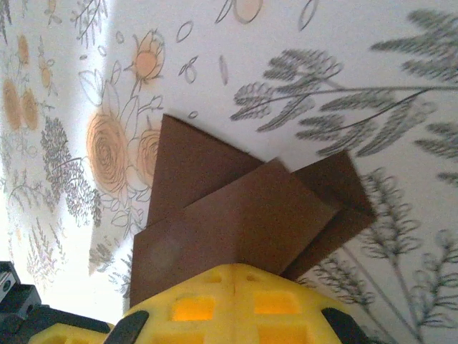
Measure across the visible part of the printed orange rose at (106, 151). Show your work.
Physical span: about 4.0 cm
Edge pixels: (106, 114), (106, 191)
Apparent span = 191 - 114 = 77 px
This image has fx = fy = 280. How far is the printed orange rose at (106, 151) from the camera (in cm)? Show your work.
Distance from the camera = focal length * physical span / apparent span = 280 * 4.0 / 77 = 14.5 cm
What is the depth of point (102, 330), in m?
0.144
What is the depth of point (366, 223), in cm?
6.6
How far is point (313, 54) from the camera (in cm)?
6.7
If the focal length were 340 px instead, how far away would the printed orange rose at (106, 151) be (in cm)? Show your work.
Distance from the camera = focal length * physical span / apparent span = 340 * 4.0 / 77 = 17.7 cm
